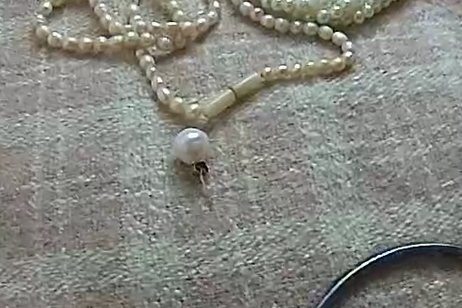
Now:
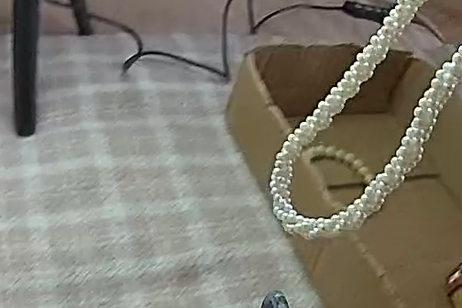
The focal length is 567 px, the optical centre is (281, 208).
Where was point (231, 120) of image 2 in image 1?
out of view
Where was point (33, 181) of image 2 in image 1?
out of view
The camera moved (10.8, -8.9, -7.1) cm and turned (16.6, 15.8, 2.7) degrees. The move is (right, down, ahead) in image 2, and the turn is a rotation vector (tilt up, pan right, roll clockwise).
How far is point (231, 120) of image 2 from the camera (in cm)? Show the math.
In image 1: out of view, so can't triangulate
Depth ≈ 40.4 cm
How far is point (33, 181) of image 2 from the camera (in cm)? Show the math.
In image 1: out of view, so can't triangulate
Depth ≈ 32.6 cm
